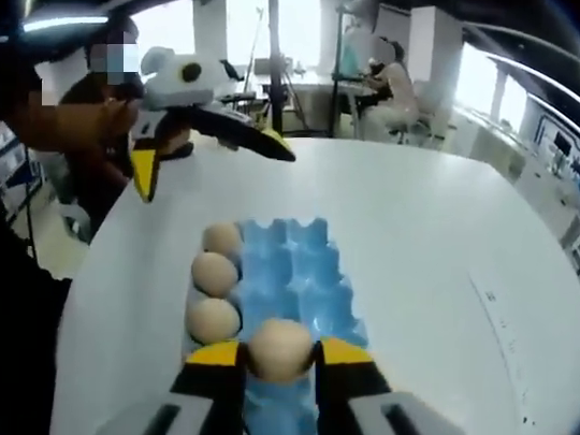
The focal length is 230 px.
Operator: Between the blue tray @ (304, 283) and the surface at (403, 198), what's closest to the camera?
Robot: the blue tray @ (304, 283)
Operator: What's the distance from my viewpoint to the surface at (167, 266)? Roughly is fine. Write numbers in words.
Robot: twenty-four centimetres
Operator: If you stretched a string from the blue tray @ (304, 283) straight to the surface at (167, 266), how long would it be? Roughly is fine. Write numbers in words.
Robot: seventeen centimetres
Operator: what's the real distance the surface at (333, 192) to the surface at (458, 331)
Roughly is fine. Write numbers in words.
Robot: twenty-eight centimetres
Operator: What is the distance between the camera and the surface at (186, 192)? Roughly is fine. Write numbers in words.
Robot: thirty-six centimetres
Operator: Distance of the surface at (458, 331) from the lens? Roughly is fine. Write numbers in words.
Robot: eighteen centimetres
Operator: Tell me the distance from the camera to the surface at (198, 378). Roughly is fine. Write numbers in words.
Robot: six centimetres
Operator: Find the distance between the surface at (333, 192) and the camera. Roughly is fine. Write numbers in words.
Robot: thirty-six centimetres
